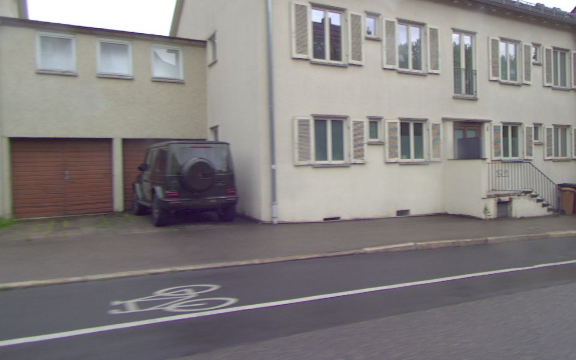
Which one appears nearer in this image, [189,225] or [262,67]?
[189,225]

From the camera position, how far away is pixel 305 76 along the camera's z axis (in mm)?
11323

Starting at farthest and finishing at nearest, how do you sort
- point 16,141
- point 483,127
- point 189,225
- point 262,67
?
point 483,127
point 16,141
point 262,67
point 189,225

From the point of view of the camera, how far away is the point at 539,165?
15966 millimetres

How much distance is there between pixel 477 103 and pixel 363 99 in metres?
4.72

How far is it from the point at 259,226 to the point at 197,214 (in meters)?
1.73

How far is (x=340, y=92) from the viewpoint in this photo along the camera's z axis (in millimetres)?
11860

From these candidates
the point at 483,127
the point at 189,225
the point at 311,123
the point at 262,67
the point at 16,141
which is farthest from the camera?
the point at 483,127

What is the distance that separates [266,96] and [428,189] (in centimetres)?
596

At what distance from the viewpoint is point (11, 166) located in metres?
12.7

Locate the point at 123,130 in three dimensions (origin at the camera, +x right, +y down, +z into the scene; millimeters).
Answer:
(-5057, -1480, 13661)

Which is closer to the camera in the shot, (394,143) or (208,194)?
(208,194)

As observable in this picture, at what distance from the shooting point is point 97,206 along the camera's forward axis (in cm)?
1367

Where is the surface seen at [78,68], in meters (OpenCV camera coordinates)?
(-6.18, -3.18, 13.09)

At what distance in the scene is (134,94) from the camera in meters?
13.8

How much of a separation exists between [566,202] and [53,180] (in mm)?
16826

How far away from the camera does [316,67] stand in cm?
1154

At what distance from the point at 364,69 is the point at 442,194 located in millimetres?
4645

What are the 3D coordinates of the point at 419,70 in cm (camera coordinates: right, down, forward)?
(407, -325, 1318)

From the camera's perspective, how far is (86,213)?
12318 mm

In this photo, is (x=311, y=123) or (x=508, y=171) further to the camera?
(x=508, y=171)

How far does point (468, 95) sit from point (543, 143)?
4.32m

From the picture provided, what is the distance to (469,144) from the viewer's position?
12.9 meters
